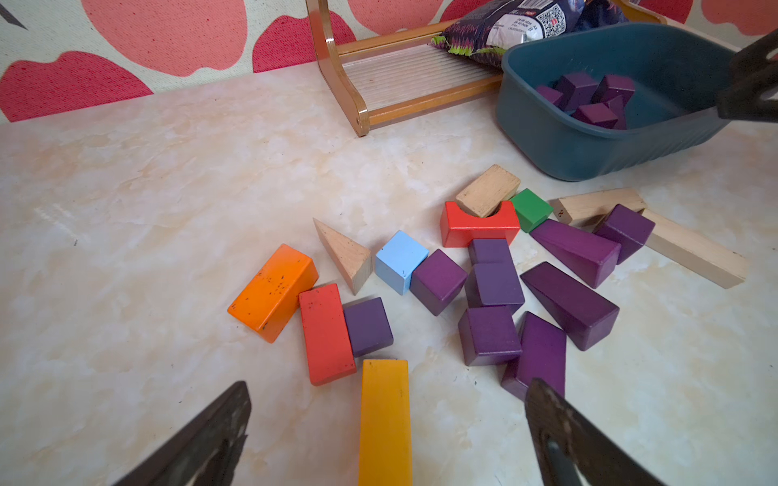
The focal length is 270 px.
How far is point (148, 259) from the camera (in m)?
0.239
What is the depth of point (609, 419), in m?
0.172
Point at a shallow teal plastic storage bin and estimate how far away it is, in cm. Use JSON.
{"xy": [676, 65], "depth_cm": 31.2}
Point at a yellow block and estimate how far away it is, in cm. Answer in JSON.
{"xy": [385, 434], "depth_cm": 15.4}
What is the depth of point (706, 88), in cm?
29.3
